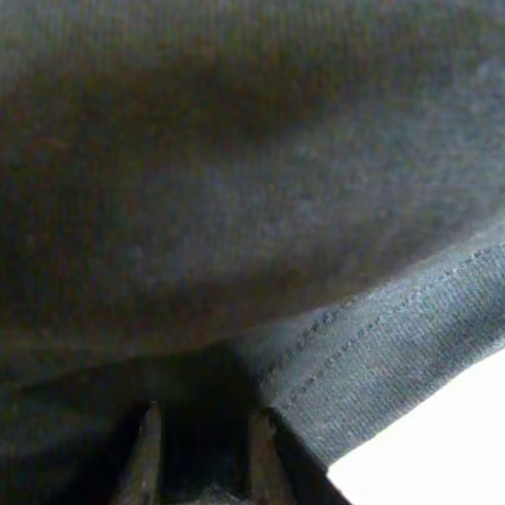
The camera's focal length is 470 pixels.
Gripper aimed at the black cloth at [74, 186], within 0.8 inches?
A. No
B. Yes
Answer:
A.
Would the black cloth remain out ahead of the end effector after it moves 1.3 inches forward?
A. Yes
B. No
Answer:
B.
